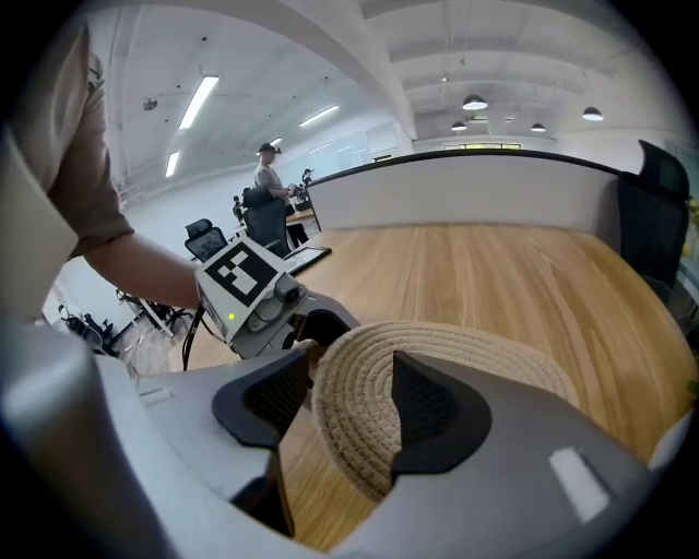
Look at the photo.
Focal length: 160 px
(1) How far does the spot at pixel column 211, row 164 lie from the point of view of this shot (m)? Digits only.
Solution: 3.790
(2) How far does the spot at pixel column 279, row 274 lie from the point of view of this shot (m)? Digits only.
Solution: 0.177
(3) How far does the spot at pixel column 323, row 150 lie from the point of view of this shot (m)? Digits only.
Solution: 4.712
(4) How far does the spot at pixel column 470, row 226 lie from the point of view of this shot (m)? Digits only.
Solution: 0.482
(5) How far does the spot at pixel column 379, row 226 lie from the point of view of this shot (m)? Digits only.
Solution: 0.683
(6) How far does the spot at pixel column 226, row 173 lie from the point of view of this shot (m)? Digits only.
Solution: 4.343
